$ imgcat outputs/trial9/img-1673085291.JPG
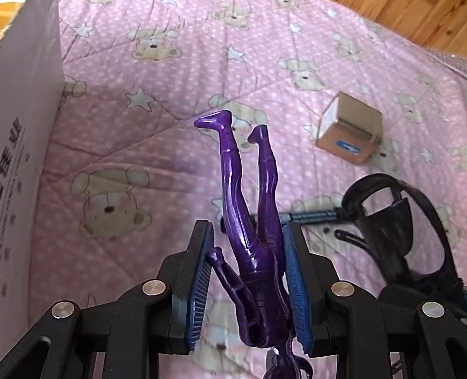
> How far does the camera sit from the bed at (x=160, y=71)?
roughly 28.4 centimetres
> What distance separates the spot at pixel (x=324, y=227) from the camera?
roughly 25.4 centimetres
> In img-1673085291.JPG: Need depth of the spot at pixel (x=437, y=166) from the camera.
roughly 33.9 centimetres
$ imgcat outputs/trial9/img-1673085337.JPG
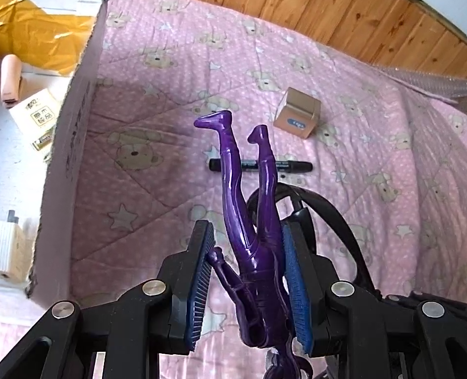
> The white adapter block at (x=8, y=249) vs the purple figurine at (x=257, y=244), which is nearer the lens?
the purple figurine
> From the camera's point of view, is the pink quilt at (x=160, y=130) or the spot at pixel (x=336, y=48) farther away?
the spot at pixel (x=336, y=48)
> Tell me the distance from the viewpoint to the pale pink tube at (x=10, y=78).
roughly 26.1 centimetres
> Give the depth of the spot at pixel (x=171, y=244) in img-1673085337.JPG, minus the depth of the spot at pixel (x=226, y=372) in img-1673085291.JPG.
9.4 centimetres
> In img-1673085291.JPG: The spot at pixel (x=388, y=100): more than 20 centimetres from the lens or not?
yes
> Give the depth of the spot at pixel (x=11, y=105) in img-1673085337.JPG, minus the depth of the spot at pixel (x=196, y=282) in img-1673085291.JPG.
19.5 centimetres
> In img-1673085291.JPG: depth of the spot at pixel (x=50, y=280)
roughly 17.5 centimetres
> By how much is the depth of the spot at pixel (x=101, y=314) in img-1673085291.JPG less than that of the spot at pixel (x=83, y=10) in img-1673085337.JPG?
19.7 centimetres
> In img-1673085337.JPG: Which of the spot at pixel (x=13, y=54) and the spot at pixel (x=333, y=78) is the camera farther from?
the spot at pixel (x=333, y=78)
